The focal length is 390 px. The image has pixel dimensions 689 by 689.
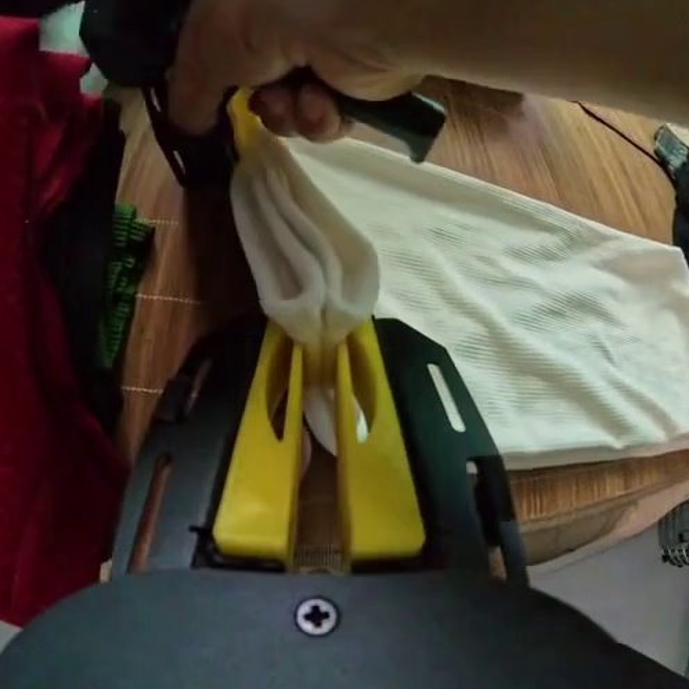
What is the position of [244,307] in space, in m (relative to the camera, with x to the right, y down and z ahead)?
(-0.072, -0.026, 0.273)

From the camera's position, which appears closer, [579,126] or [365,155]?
[365,155]

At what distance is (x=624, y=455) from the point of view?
14.30 inches

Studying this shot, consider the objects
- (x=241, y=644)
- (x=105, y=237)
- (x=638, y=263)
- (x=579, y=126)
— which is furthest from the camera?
(x=579, y=126)

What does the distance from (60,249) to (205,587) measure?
19.7cm

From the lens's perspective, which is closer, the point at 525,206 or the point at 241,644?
the point at 241,644

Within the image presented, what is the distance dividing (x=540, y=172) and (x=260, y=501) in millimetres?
584

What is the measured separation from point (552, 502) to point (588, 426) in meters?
0.08

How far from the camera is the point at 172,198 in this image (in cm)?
28.2

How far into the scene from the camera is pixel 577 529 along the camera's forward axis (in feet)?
1.09

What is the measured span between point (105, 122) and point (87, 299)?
11.5cm

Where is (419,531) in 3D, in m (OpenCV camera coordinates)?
(0.014, 0.034, 0.067)

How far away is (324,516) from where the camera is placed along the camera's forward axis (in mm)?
238

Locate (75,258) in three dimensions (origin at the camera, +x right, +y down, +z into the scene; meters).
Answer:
(-0.150, -0.046, 0.182)

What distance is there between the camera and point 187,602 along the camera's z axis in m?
0.05

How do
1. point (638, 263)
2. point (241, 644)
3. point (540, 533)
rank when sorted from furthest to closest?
point (638, 263) → point (540, 533) → point (241, 644)

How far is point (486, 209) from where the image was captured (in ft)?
1.18

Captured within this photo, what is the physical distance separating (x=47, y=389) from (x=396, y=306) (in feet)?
0.78

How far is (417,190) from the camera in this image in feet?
1.15

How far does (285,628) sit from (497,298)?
0.33 meters

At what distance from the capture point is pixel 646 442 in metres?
0.36

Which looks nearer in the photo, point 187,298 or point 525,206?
point 187,298

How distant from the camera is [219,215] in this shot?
0.953 feet
